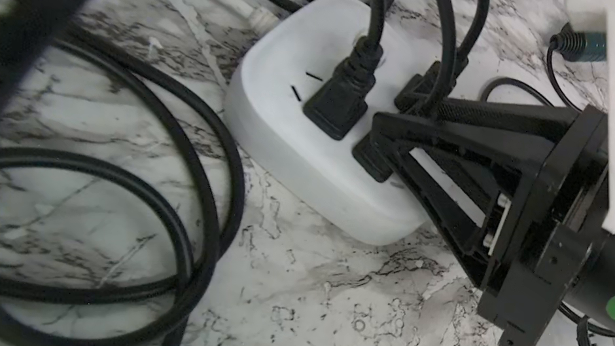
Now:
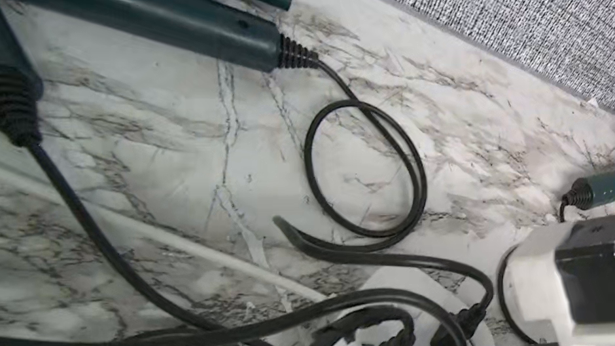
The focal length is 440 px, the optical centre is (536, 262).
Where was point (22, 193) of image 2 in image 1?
out of view
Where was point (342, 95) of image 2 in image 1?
out of view
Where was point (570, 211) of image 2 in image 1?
[558, 58]
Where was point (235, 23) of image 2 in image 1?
out of view
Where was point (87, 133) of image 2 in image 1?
out of view
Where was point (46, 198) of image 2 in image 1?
out of view
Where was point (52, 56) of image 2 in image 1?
out of view
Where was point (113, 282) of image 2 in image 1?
out of view
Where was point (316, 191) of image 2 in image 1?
out of view
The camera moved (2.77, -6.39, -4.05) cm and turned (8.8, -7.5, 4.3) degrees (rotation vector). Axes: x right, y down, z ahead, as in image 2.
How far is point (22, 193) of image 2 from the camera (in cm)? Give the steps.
Match in image 1: out of view, so can't triangulate
Depth: about 20.2 cm
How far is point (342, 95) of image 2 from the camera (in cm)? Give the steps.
Match in image 1: out of view, so can't triangulate
Depth: about 34.0 cm
